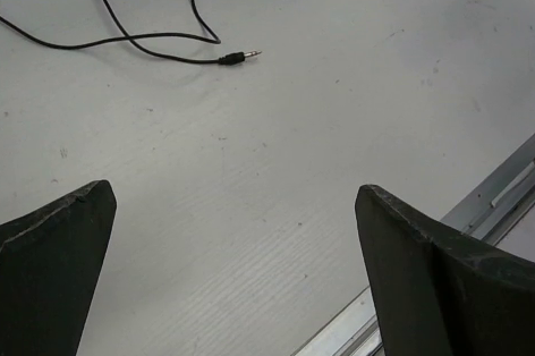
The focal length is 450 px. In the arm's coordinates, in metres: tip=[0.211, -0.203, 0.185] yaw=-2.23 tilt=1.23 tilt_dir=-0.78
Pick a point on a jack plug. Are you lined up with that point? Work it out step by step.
Jack plug: at (238, 57)
Spot straight below the gripper: (163, 244)
Offset right in the picture ≈ 0.048 m
Offset up in the picture ≈ 0.145 m
Picture right, in the arm's axes = (cos(yaw), sin(yaw)) = (cos(-2.23), sin(-2.23)) = (-0.612, -0.790)
Picture up, in the arm's axes = (-sin(yaw), cos(yaw)) = (0.790, -0.612)
Move = offset right * picture right + offset up * picture up = 0.048 * (-0.612, -0.790) + 0.145 * (0.790, -0.612) = (0.085, -0.127) m
New position = tip + move = (0.211, -0.203) + (0.085, -0.127) = (0.296, -0.330) m
Distance to move = sqrt(0.085^2 + (-0.127)^2) = 0.153 m
Lined up (within 0.02 m)? 0.153 >= 0.02, so no
